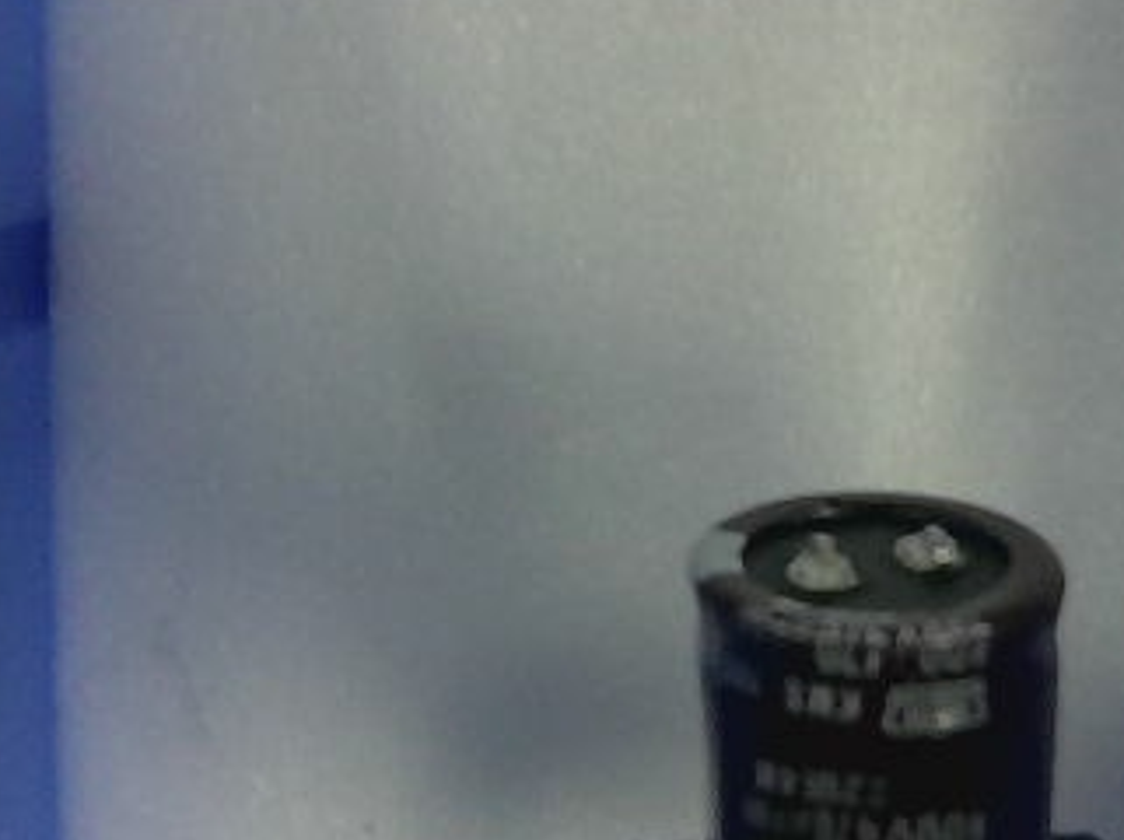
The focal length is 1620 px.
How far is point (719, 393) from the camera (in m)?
0.186
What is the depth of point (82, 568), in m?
0.195
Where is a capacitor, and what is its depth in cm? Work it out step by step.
Pixel: (873, 624)
Opposite edges: (712, 838), (1045, 838)
Apparent size = 1045 - 712 = 333 px
Actual size ≈ 2.6 cm
Depth = focal length × actual size / apparent size = 1620 × 2.6 / 333 = 12.6 cm
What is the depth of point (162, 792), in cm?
20.0
